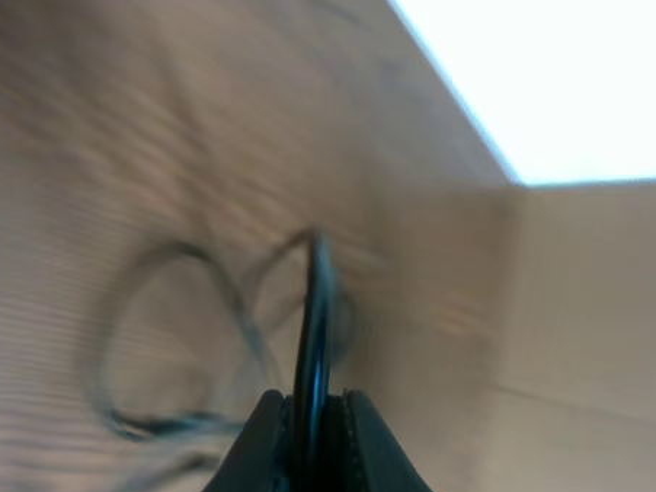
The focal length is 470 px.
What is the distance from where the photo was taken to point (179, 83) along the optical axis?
13.65 inches

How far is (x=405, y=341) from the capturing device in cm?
68.5

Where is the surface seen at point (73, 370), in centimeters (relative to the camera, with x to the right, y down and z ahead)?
(-16.2, 7.9, 29.4)

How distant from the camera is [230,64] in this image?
38.7 cm

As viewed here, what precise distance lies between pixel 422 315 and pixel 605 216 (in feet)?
1.405

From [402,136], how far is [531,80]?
219 mm

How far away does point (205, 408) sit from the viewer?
1.263 feet

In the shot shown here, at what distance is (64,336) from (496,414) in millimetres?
817

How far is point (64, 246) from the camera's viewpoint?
0.286 metres

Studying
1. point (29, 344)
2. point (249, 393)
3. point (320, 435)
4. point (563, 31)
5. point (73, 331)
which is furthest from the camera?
point (563, 31)

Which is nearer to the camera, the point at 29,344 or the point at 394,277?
the point at 29,344

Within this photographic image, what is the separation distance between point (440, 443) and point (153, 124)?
72.8 centimetres

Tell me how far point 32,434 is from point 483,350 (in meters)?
0.826

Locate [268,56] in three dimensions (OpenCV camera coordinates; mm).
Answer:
(-53, -169, 422)

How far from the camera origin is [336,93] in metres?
0.512

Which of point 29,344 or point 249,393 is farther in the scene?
point 249,393

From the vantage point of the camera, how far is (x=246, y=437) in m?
0.072

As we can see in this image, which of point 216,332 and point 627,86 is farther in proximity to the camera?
point 627,86

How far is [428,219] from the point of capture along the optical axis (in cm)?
72.9

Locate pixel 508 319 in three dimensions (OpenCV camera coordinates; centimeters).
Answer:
(35.2, 14.4, 92.8)

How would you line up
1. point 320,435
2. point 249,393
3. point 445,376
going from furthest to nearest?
1. point 445,376
2. point 249,393
3. point 320,435

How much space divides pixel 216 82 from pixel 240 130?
44 mm

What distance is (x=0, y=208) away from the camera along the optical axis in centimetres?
25.6
